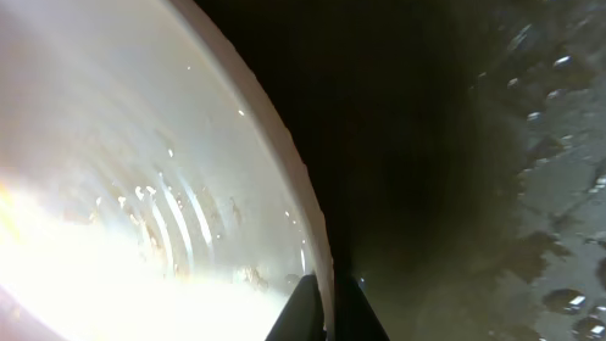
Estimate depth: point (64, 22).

Approx. 9.4 centimetres.

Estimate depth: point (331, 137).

Approx. 8.4 centimetres.

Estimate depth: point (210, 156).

Approx. 9.6 centimetres.

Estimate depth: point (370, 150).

Approx. 8.2 centimetres.

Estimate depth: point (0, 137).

Approx. 12.6 centimetres.

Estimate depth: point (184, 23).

Approx. 8.2 centimetres.

